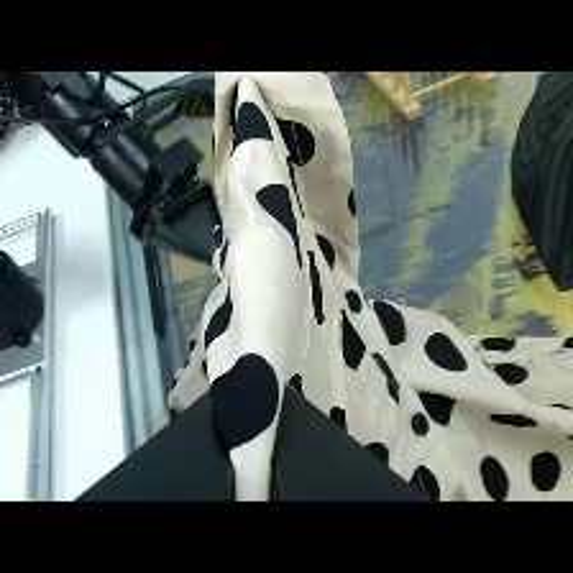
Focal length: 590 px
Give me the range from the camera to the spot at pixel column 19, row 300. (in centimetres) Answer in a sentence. The spot at pixel column 19, row 300 is at a depth of 71.8 cm.
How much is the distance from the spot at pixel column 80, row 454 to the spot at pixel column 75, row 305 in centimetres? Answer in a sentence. In the real scene, the spot at pixel column 80, row 454 and the spot at pixel column 75, row 305 are separated by 22.8 cm, point to point.
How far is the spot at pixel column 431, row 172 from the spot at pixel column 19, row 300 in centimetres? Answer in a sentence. The vector from the spot at pixel column 431, row 172 to the spot at pixel column 19, row 300 has a length of 52.2 cm.
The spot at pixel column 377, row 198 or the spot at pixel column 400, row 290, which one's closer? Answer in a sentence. Weighing the spot at pixel column 400, row 290 against the spot at pixel column 377, row 198 for camera distance, the nearer is the spot at pixel column 400, row 290.
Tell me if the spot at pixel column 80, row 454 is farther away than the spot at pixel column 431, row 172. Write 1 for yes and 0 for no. 0
